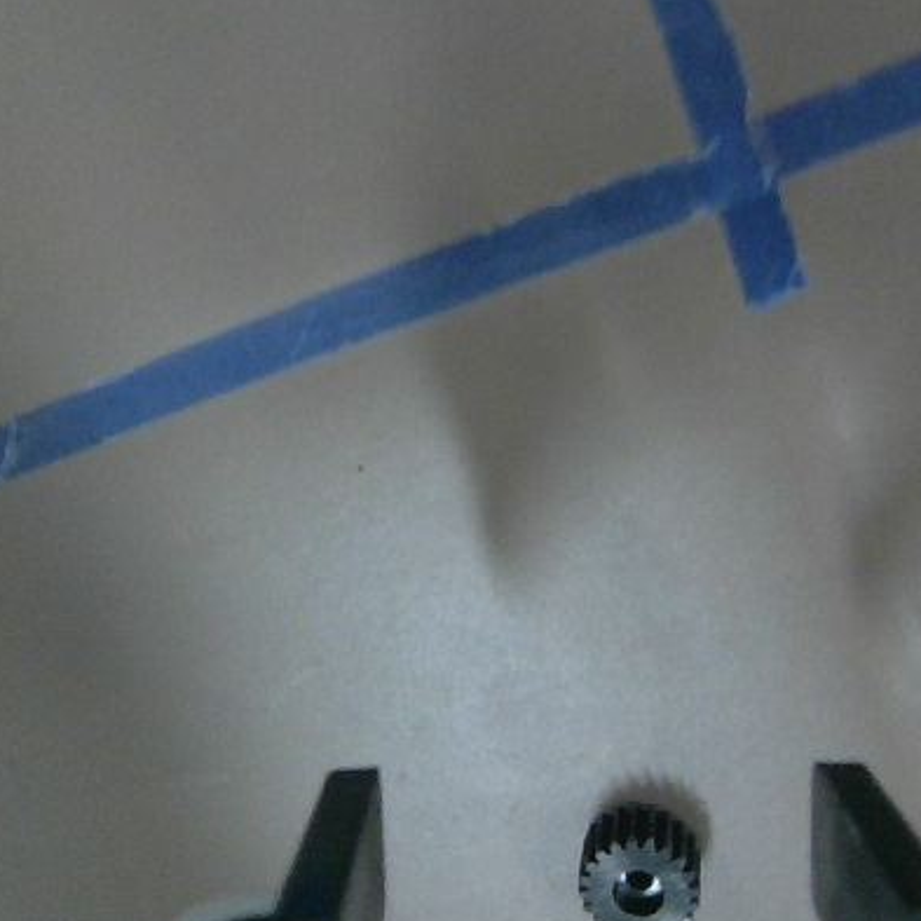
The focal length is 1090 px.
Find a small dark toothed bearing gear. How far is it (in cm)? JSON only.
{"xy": [640, 858], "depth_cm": 19.3}
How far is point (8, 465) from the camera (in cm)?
20.3
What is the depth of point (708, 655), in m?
0.191
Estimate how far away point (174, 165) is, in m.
0.184
